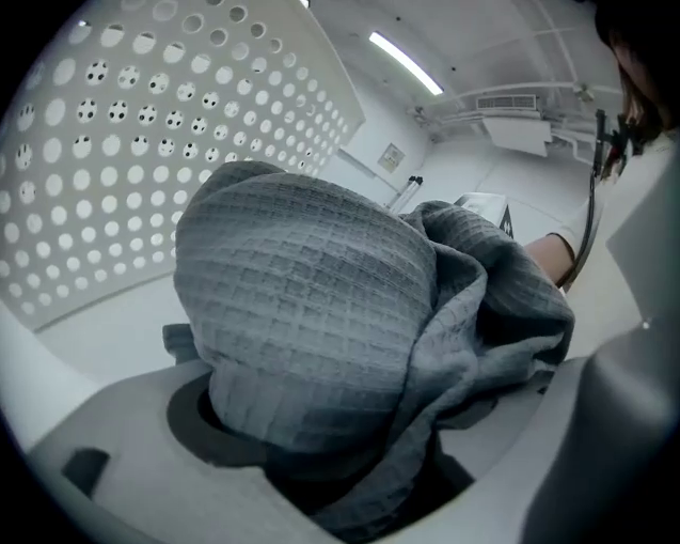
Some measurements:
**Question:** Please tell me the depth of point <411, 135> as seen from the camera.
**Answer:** 282 centimetres

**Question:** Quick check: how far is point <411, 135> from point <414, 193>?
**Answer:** 142 centimetres

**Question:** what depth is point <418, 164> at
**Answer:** 326 centimetres

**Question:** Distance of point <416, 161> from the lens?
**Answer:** 322 centimetres

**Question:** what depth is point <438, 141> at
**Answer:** 287 centimetres

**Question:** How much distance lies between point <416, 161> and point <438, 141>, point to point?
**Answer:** 77 centimetres

